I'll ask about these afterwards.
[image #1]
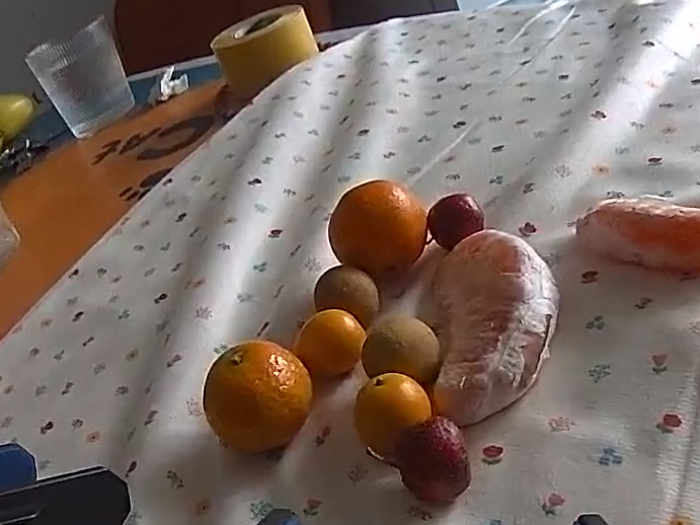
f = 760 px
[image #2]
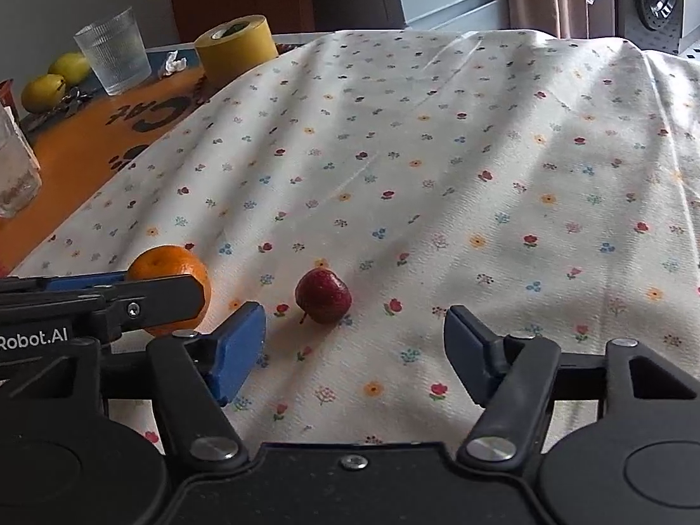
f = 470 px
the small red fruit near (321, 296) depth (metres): 0.199
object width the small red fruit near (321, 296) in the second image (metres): 0.025
